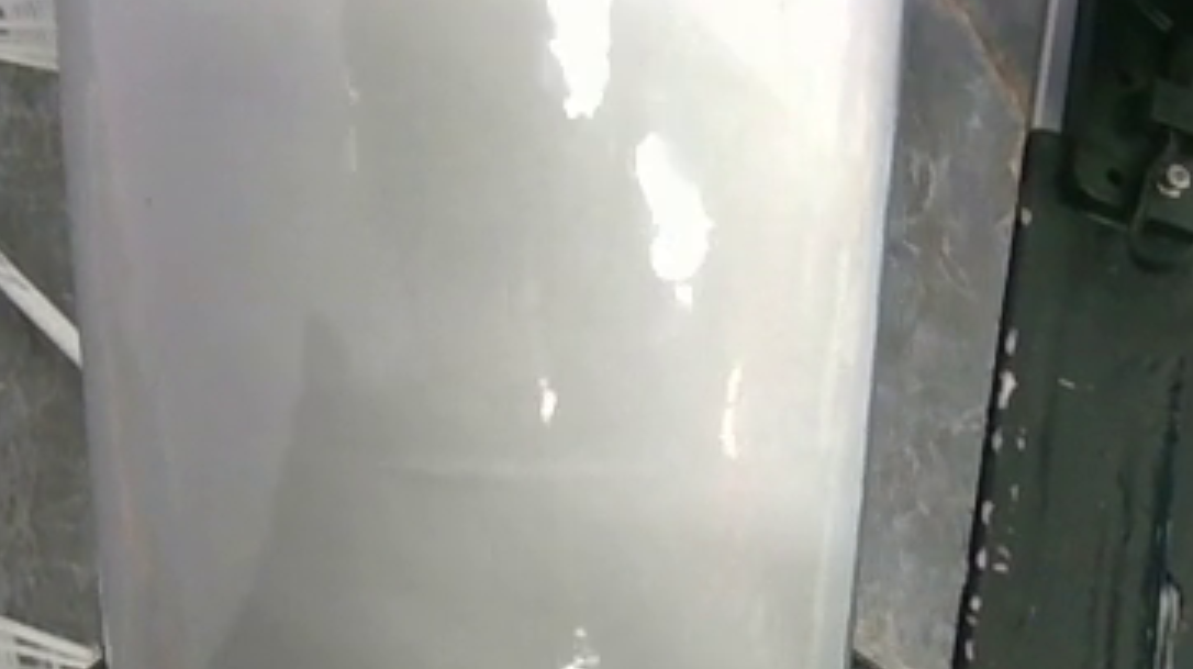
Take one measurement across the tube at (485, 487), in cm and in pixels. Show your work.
True size ≈ 5.7 cm
Endpoints: (97, 487), (861, 487)
Size in the image = 861 - 97 = 764 px
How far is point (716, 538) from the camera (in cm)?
8.8
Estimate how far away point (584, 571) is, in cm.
8.5
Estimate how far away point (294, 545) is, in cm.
8.4
